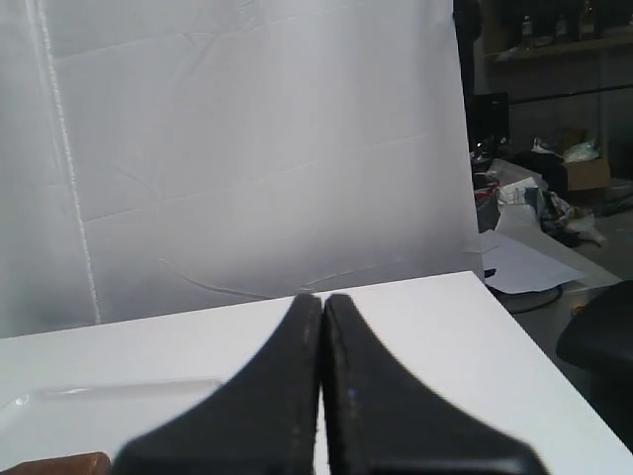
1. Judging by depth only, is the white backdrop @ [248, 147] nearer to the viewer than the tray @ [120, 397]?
no
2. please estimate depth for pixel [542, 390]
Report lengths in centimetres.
about 45.9 centimetres
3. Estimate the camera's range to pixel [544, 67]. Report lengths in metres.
about 3.364 metres
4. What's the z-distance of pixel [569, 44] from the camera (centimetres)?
about 329.5 centimetres
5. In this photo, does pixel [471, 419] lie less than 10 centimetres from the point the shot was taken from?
yes
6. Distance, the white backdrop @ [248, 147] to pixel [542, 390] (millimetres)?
about 528 millimetres
